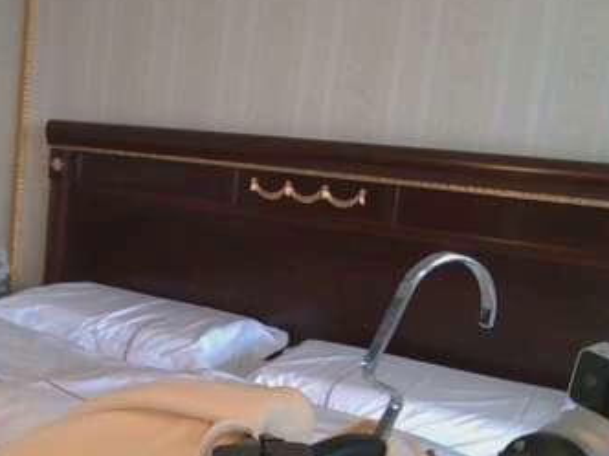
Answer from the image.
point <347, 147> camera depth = 1.958 m.
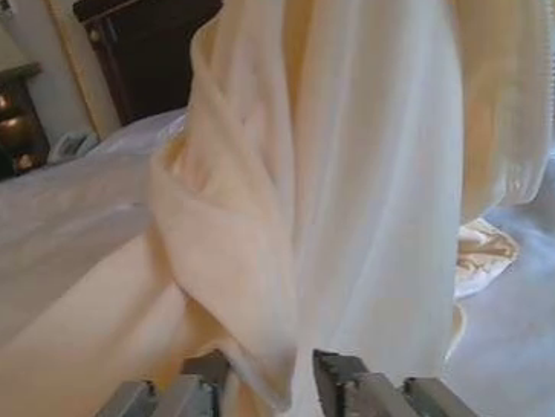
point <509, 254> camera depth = 0.510 m.
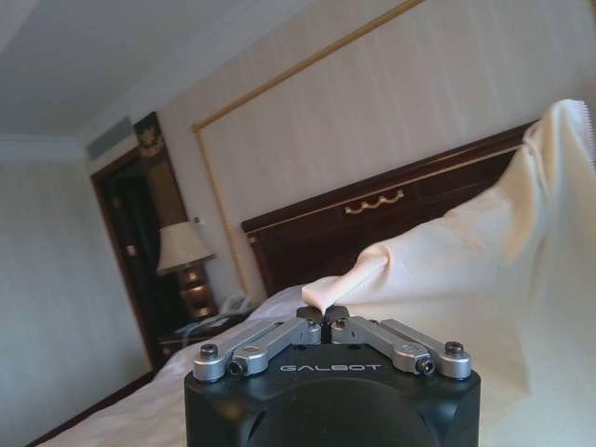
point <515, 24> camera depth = 1.659 m.
